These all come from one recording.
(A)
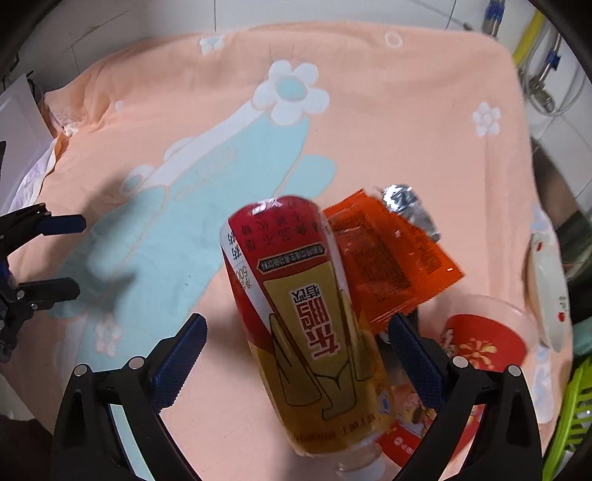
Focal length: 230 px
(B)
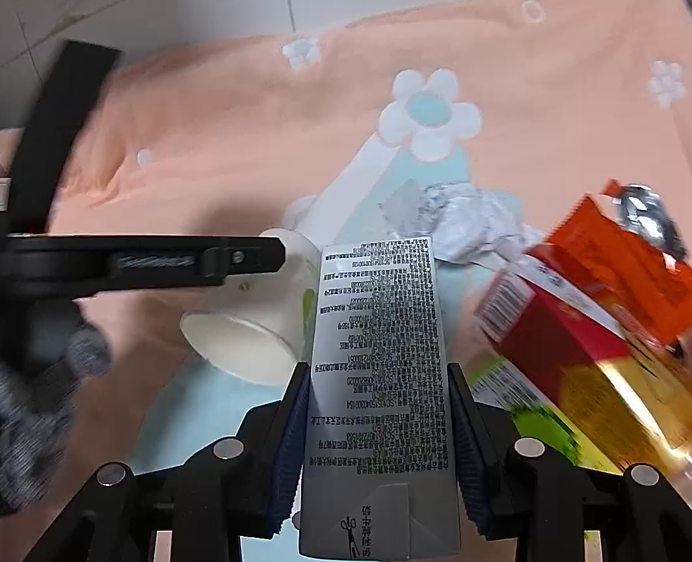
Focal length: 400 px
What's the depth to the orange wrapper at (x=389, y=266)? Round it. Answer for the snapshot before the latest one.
Approximately 6 inches.
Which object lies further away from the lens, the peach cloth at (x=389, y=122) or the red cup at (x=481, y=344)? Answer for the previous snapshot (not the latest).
The peach cloth lies farther out.
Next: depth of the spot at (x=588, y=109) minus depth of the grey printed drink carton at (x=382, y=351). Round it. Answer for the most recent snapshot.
That's about 7 inches.
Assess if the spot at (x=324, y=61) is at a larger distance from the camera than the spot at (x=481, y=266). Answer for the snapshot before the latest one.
yes
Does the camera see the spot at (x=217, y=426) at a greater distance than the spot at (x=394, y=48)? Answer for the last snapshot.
no
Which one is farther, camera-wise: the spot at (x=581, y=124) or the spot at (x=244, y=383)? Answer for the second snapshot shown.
It's the spot at (x=581, y=124).
